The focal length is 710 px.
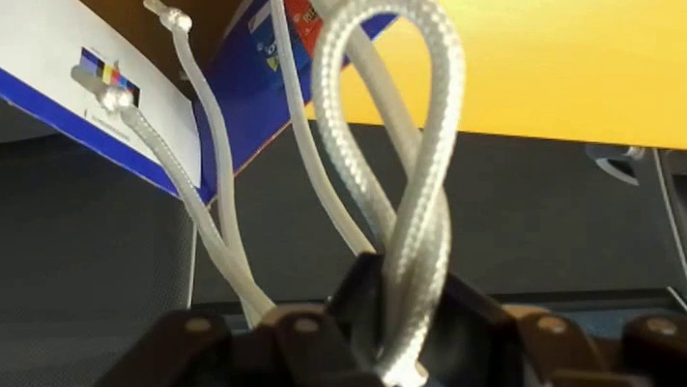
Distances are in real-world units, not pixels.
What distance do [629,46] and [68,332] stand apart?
23.60 inches

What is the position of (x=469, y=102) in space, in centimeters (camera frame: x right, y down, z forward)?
(12.2, -9.0, 71.9)

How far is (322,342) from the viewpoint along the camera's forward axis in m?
0.119

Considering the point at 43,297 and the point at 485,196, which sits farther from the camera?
the point at 485,196

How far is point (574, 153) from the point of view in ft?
7.019

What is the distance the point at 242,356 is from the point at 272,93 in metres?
0.264

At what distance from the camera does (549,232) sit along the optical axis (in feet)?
7.699

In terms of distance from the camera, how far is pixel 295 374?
0.109 m

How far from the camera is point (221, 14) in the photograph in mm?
414

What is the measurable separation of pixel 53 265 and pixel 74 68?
31.1 cm

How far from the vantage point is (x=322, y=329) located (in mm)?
124

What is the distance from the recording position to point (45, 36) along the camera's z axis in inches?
12.08

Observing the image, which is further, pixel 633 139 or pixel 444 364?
pixel 633 139

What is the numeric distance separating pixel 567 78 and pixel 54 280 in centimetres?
53.1

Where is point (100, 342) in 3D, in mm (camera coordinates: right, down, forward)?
(-194, 118, 546)

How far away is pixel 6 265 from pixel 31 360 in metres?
0.090

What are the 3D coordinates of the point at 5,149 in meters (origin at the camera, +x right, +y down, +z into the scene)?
(-0.325, -0.042, 0.651)

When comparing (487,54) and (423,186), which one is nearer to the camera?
(423,186)

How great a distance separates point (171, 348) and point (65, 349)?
0.476 meters

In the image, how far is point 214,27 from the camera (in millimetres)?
417

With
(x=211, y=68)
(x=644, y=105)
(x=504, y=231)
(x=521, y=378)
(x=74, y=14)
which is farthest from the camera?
(x=504, y=231)

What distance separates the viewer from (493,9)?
0.655m

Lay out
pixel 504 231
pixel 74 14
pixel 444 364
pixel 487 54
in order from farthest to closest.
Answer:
1. pixel 504 231
2. pixel 487 54
3. pixel 74 14
4. pixel 444 364
